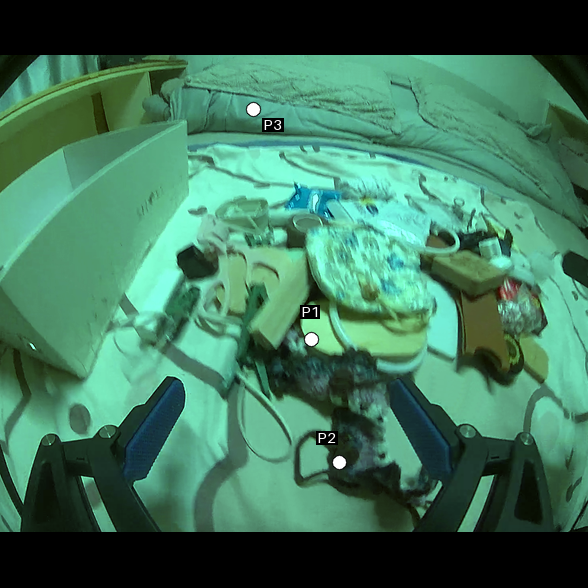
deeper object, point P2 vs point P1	Point P1.
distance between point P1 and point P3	0.71 meters.
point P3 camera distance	0.56 meters.
